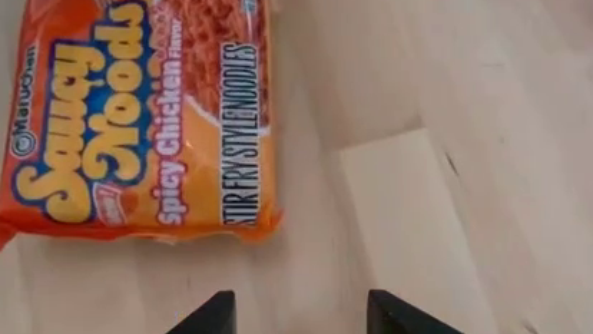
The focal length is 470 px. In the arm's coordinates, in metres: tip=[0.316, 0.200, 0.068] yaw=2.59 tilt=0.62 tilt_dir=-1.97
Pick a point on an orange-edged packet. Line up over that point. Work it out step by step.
Orange-edged packet: at (141, 148)
Going straight down, the gripper lands at: (312, 324)
Gap right in the image ≈ -0.060 m
Gap up in the image ≈ 0.062 m
Image right, in the arm's axes = (cos(yaw), sin(yaw)) = (cos(2.59), sin(2.59)) = (-0.852, 0.524)
Image up, in the arm's axes = (-sin(yaw), cos(yaw)) = (-0.524, -0.852)
Move = gap right · image right + gap up · image up = -0.060 · (-0.852, 0.524) + 0.062 · (-0.524, -0.852) = (0.019, -0.084) m
Target = tip + move = (0.316, 0.200) + (0.019, -0.084) = (0.335, 0.116) m
Distance to move = √(0.019² + (-0.084)²) = 0.086 m
Lined up to begin with (within 0.02 m)? 0.086 ≥ 0.02, so no
